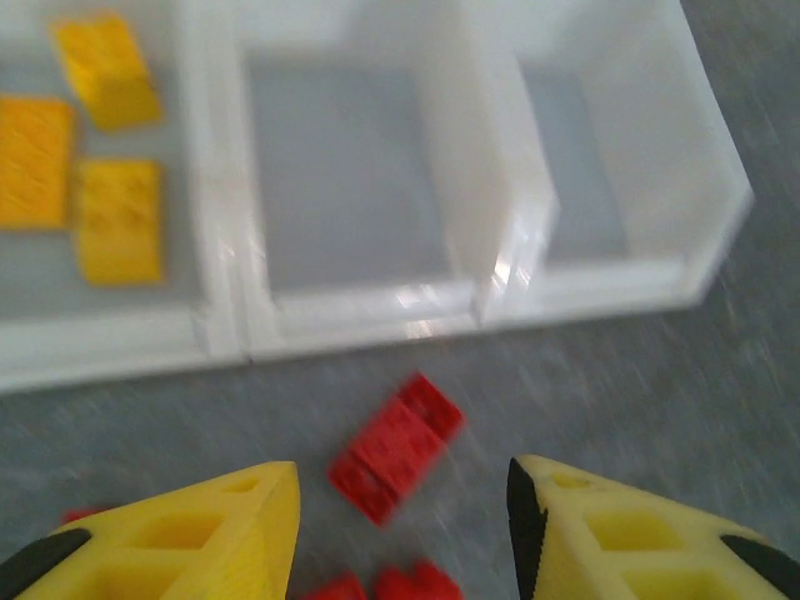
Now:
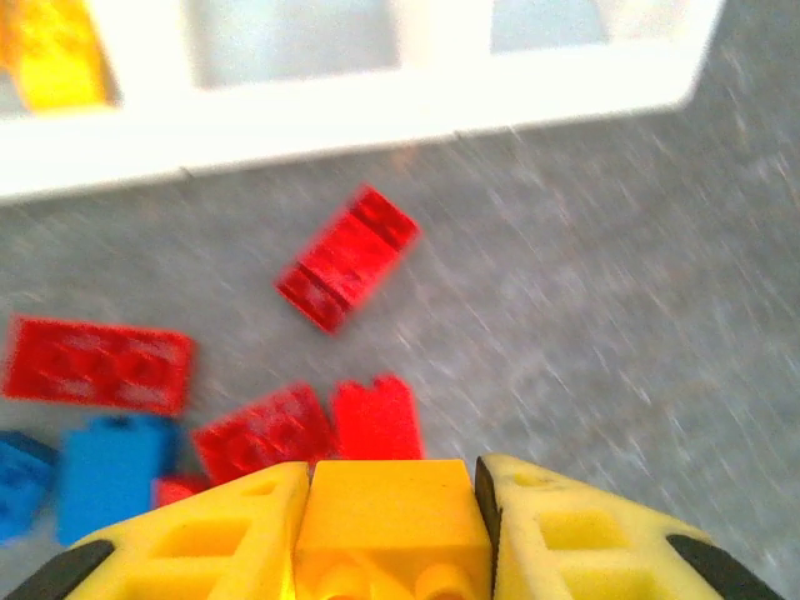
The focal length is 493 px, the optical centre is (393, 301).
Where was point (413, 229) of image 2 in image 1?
[458, 418]
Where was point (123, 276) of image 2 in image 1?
[166, 451]
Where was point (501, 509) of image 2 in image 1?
on the gripper
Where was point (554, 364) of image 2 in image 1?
hidden
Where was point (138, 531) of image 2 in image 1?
on the gripper
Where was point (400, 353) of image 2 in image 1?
[437, 535]
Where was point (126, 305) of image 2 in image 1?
[169, 483]
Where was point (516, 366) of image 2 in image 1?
hidden
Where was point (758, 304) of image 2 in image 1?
[750, 484]
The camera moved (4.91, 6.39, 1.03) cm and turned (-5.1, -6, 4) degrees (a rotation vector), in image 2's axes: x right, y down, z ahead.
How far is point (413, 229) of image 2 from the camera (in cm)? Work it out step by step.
Same point in image 1: (458, 418)
Lens distortion: small
Without the rotation = (458, 418) rotated by (5.1, 6, -4) degrees = (516, 368)
Disparity in y = 368 − 229 = 139 px
Pixels from centre = 368 − 301 = 67 px
Depth = (focal length × move down − pixels from centre × move ahead) / disparity = (493 × 6.39 − 67 × 1.03) / 139 = (3150.27 − 69.01) / 139 = 3081.26 / 139 = 22.2 cm
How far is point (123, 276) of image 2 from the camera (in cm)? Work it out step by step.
Same point in image 1: (166, 451)
Lens distortion: small
Without the rotation = (166, 451) rotated by (5.1, 6, -4) degrees = (239, 412)
Disparity in y = 412 − 276 = 136 px
Pixels from centre = 412 − 301 = 111 px
Depth = (focal length × move down − pixels from centre × move ahead) / disparity = (493 × 6.39 − 111 × 1.03) / 136 = (3150.27 − 114.33) / 136 = 3035.94 / 136 = 22.3 cm
